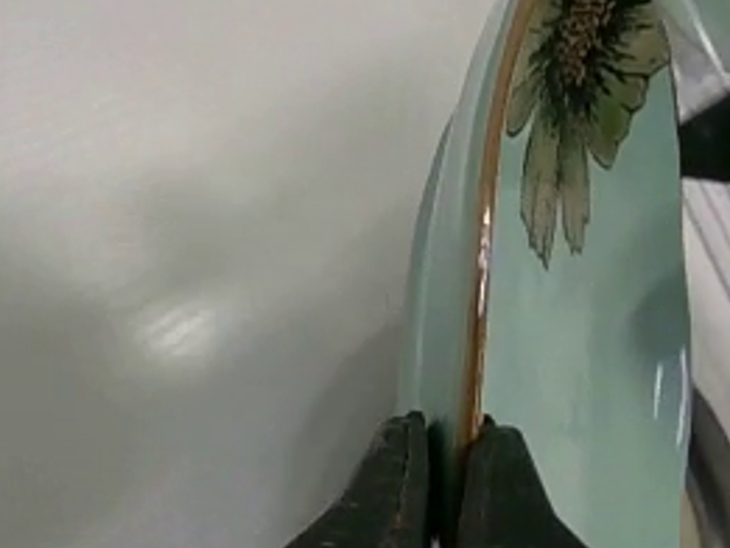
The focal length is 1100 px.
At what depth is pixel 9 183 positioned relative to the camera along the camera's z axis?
375 mm

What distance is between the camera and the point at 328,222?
1.448 ft

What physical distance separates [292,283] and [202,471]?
79mm

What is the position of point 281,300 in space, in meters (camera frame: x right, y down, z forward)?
(-0.031, 0.010, 0.422)

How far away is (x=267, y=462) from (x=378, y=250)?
100mm

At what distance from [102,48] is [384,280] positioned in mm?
137

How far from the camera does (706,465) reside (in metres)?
0.493

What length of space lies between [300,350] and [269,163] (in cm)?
7.3

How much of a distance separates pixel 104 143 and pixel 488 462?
30.0 centimetres

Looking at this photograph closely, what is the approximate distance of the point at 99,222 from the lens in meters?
0.389

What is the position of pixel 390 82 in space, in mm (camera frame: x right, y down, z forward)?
(12, -81, 473)

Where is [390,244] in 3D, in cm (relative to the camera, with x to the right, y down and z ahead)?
(1.1, -1.2, 45.5)

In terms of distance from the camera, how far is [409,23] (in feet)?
1.595

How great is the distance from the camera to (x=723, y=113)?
335 mm

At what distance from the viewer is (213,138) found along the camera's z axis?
1.379 ft

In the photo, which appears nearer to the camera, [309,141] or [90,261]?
[90,261]

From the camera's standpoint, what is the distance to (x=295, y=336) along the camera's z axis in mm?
421

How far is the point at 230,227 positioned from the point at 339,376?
70mm

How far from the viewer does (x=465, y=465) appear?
130mm
